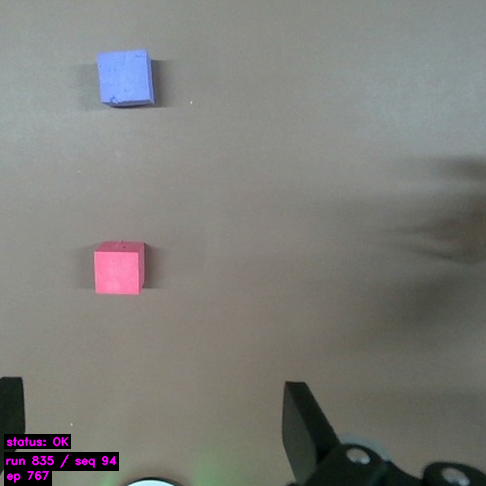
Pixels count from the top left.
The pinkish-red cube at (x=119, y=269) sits 23 inches from the camera.
